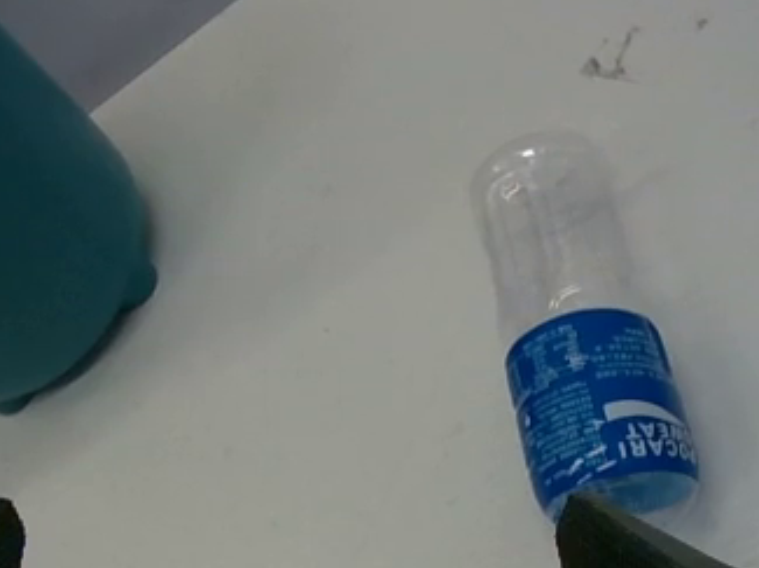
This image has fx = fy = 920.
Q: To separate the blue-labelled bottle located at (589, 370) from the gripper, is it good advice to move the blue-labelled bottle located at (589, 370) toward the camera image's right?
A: yes
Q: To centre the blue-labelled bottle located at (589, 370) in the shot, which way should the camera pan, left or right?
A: right
